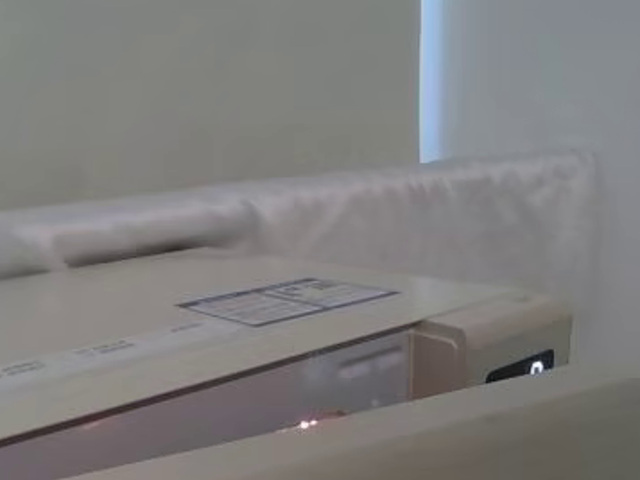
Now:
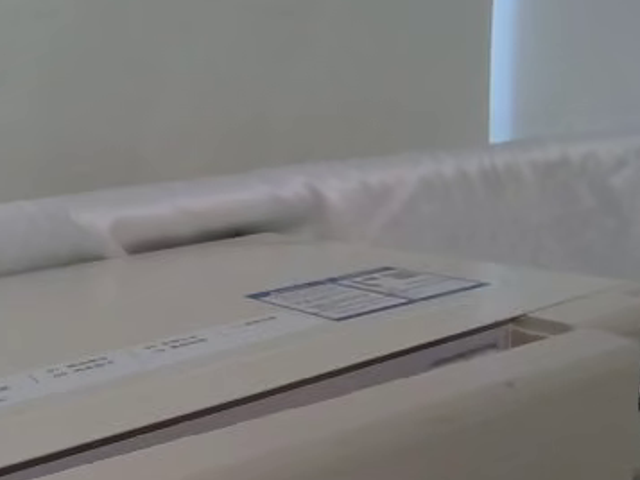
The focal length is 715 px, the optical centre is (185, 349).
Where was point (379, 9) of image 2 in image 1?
[312, 36]
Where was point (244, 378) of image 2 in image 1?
[164, 377]
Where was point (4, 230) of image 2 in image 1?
out of view
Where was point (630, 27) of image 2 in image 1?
[544, 57]
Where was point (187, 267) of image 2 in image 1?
[124, 280]
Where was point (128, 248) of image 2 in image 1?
[69, 261]
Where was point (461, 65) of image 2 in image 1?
[391, 89]
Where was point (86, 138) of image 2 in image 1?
[30, 156]
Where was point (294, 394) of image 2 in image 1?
[208, 391]
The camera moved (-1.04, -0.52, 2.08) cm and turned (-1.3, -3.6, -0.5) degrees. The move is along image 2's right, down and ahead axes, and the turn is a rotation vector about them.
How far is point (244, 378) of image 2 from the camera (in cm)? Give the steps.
In image 1: (164, 377)
Lens distortion: small
Without the rotation = (164, 377) rotated by (1.3, 3.6, 0.5) degrees = (209, 361)
Shift in x = 209 - 244 = -35 px
Pixels from centre = 209 - 185 = 24 px
Depth = (focal length * move right - pixels from centre * move ahead) / shift = (715 * (-1.04) - 24 * 2.08) / (-35) = (-743.6 - 49.92) / (-35) = -793.52 / (-35) = 22.7 cm
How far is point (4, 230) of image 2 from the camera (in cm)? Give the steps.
In image 1: out of view, so can't triangulate
Estimated depth ~ 44.1 cm
